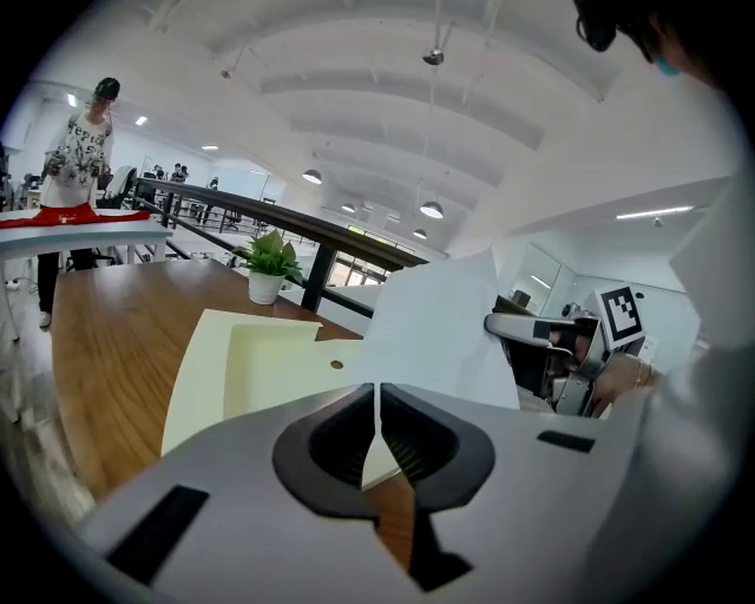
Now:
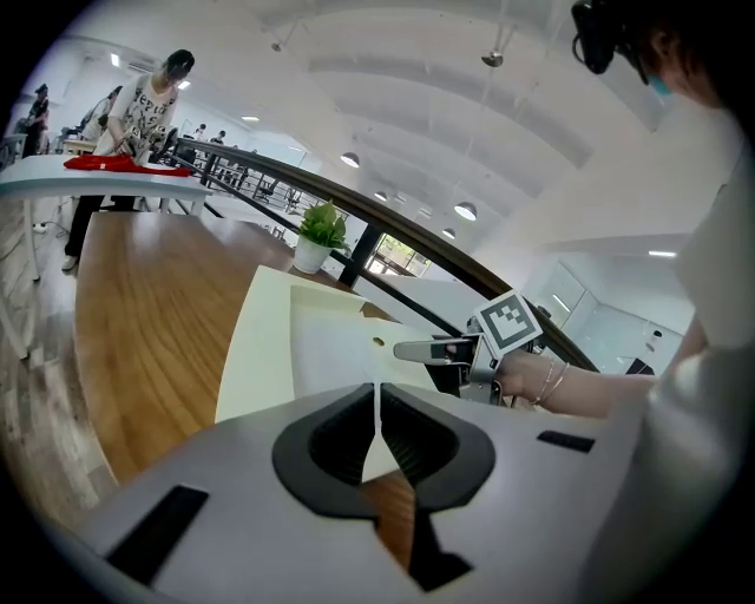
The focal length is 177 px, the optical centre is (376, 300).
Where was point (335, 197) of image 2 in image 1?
[285, 222]
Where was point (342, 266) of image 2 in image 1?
[302, 289]
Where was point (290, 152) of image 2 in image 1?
[253, 177]
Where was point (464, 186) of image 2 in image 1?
[426, 186]
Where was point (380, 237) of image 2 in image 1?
[333, 256]
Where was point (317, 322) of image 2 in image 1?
[270, 355]
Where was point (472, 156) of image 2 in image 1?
[430, 156]
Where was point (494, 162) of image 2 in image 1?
[452, 158]
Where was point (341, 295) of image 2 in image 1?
[288, 325]
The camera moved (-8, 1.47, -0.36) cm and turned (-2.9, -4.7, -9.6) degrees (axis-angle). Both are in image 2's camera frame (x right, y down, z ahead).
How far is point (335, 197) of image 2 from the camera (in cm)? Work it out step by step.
Same point in image 1: (285, 222)
Lens distortion: too large to triangulate
Estimated depth ≈ 58.2 cm
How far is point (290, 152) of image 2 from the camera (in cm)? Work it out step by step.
Same point in image 1: (253, 177)
Lens distortion: too large to triangulate
Estimated depth ≈ 372.8 cm
